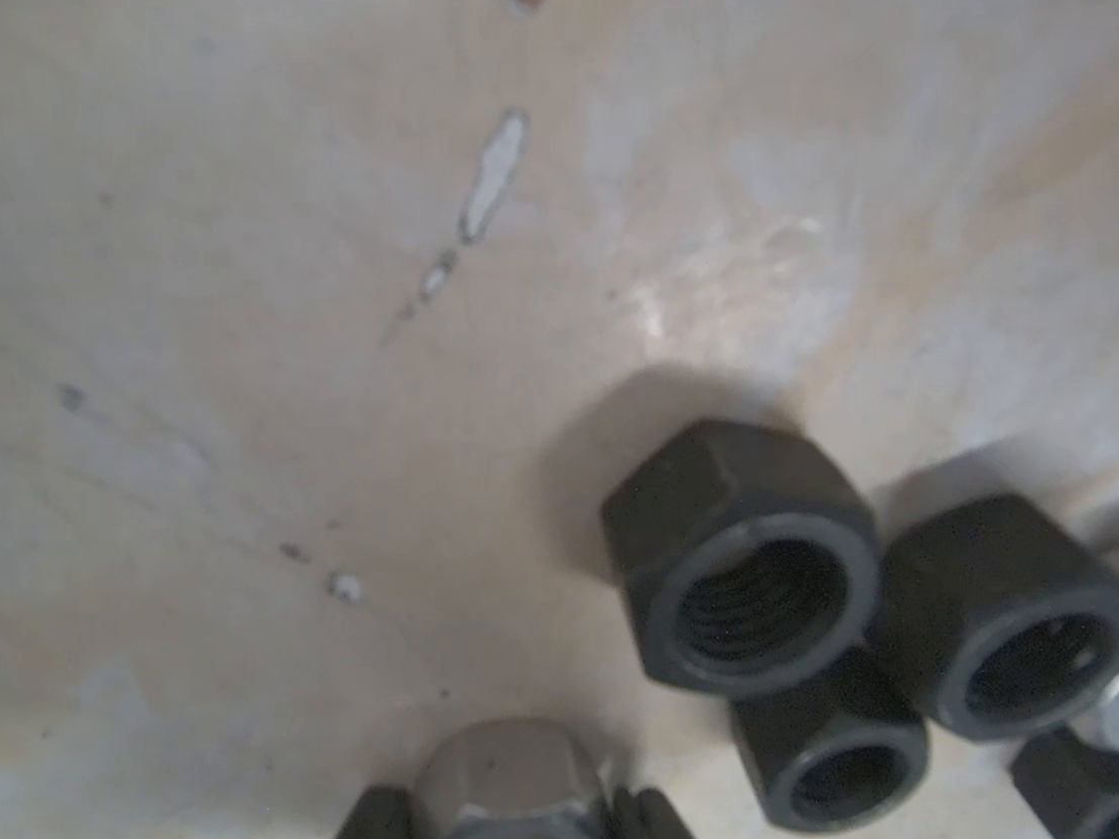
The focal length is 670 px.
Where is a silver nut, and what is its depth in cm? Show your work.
Position in the image: (478, 817)
Edge pixels: (415, 828), (603, 817)
Span in pixels = √((603 - 415)² + (828 - 817)²) = 188 px
Physical span ≈ 2.3 cm
Depth = focal length · physical span / span in pixels = 670 · 2.3 / 188 = 8.2 cm
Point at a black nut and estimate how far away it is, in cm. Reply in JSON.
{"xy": [740, 535], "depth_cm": 5.8}
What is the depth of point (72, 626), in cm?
7.2
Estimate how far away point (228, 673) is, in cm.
7.8
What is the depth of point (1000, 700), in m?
0.078
